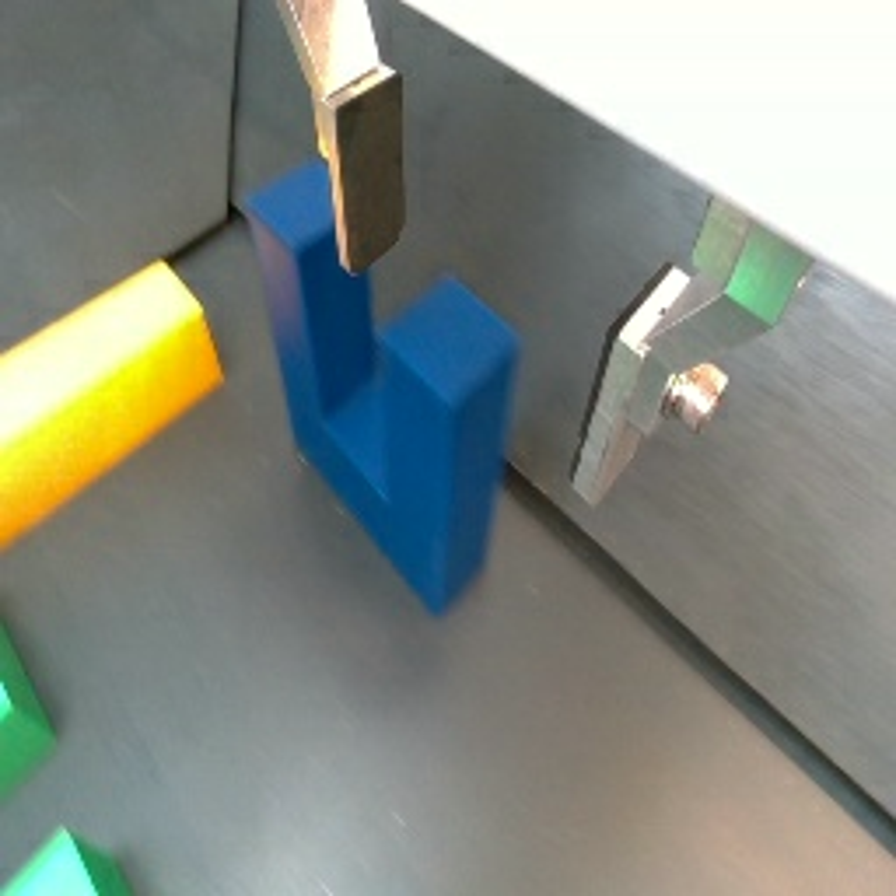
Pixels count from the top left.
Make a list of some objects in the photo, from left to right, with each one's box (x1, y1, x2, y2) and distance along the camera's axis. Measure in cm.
1. yellow block: [0, 262, 224, 550]; 22.9 cm
2. blue U-shaped block: [245, 164, 518, 612]; 16.8 cm
3. green block: [728, 224, 812, 326]; 8.8 cm

